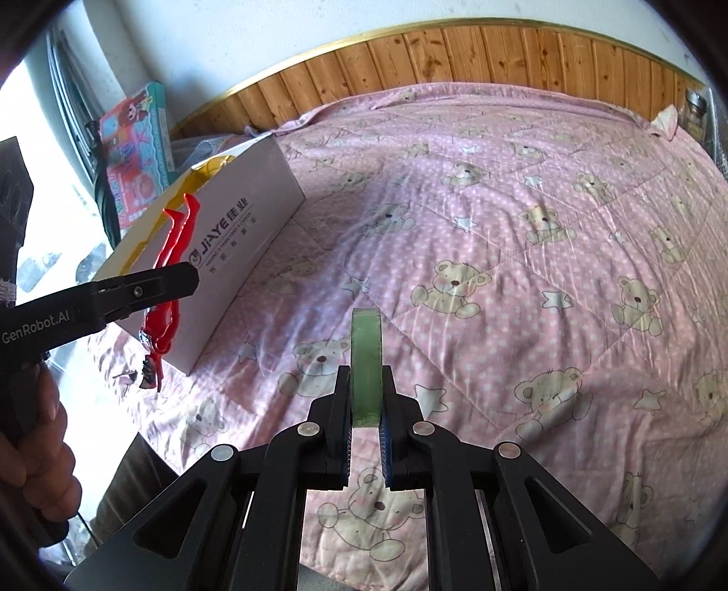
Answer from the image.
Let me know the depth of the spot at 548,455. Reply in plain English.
From where the picture was taken, the spot at 548,455 is about 0.123 metres away.

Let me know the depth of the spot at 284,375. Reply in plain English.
From where the picture was taken, the spot at 284,375 is about 0.217 metres away.

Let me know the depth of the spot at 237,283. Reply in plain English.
From where the picture was taken, the spot at 237,283 is about 0.315 metres away.

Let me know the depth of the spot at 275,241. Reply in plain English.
From where the picture was taken, the spot at 275,241 is about 0.362 metres away.

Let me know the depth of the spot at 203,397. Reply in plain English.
From where the picture was taken, the spot at 203,397 is about 0.232 metres away.

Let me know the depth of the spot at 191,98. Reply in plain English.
From where the picture was taken, the spot at 191,98 is about 0.681 metres away.

